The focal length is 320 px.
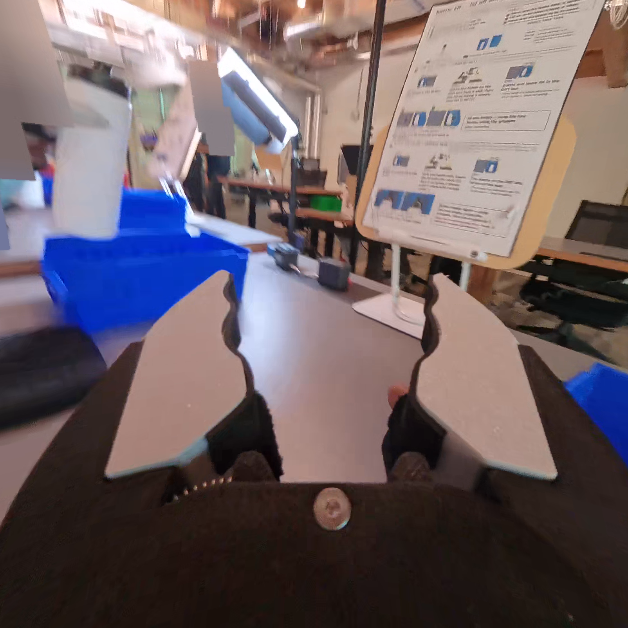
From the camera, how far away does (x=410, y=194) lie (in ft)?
1.849

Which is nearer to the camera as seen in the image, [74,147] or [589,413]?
[589,413]

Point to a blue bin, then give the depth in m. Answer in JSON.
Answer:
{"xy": [139, 278], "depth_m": 0.485}

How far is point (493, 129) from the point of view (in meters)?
0.469

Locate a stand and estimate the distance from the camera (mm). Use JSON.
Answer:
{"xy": [476, 143], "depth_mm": 485}

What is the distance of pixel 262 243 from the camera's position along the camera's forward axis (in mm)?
1019

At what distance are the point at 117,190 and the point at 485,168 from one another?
55.6 cm

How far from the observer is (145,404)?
7.4 centimetres

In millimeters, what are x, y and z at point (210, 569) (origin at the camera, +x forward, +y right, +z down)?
(48, -14, 35)

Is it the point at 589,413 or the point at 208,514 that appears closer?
the point at 208,514

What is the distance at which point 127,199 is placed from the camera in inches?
36.53

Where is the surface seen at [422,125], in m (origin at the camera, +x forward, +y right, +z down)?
(0.548, 0.203, -0.353)

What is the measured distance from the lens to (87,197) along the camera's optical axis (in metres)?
0.421

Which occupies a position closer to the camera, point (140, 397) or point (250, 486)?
point (250, 486)

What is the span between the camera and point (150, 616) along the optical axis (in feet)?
0.144

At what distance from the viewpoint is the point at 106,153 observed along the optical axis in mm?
409

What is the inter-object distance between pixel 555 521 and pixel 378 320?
1.836 feet

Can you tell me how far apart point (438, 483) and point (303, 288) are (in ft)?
2.244

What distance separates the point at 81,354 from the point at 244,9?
5.872 metres

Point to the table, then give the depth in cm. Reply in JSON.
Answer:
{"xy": [322, 343], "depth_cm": 51.2}
